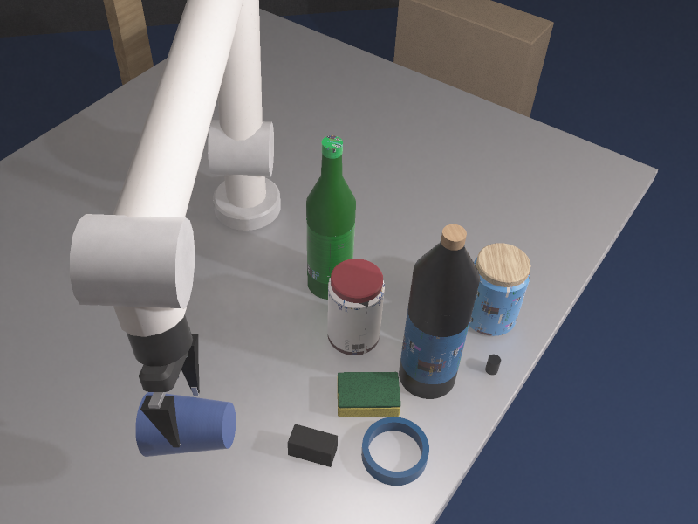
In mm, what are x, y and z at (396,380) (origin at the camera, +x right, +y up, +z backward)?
(70, -175, -1100)

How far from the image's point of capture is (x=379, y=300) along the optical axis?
1.090 m

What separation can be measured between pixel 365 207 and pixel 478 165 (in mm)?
264

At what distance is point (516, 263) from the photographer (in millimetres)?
1127

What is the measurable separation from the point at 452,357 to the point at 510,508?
987mm

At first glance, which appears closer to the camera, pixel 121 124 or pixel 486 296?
pixel 486 296

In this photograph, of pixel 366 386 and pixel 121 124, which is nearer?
pixel 366 386

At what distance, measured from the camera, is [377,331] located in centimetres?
114.6

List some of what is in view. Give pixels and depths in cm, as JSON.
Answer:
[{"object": "box", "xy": [312, 445], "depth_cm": 101.9}, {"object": "bottle", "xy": [438, 316], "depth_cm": 97.3}]

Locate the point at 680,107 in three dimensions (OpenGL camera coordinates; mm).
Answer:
(1362, 633, -3057)

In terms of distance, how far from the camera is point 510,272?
1.115 m

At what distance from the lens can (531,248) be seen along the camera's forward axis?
133.8cm

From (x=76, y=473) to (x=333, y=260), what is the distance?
0.481 metres

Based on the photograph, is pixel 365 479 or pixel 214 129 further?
pixel 214 129

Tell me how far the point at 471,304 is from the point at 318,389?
11.35 inches

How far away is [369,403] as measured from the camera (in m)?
1.073

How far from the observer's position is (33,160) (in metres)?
1.458

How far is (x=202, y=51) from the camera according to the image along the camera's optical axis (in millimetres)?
908
